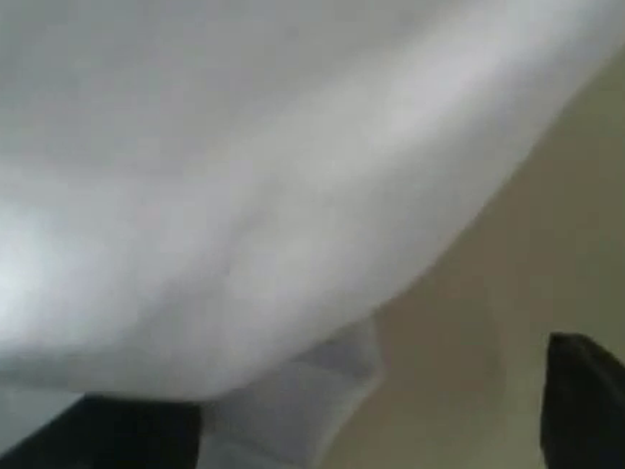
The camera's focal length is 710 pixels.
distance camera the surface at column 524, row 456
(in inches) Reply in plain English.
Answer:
The depth of the surface at column 524, row 456 is 5.5 in.
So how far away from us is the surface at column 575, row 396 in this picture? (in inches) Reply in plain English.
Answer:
Relative to the camera, the surface at column 575, row 396 sits at a depth of 4.0 in.
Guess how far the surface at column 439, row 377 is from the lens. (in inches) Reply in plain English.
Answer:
From where the picture was taken, the surface at column 439, row 377 is about 5.6 in away.
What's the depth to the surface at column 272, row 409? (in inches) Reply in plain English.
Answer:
The surface at column 272, row 409 sits 5.3 in from the camera.
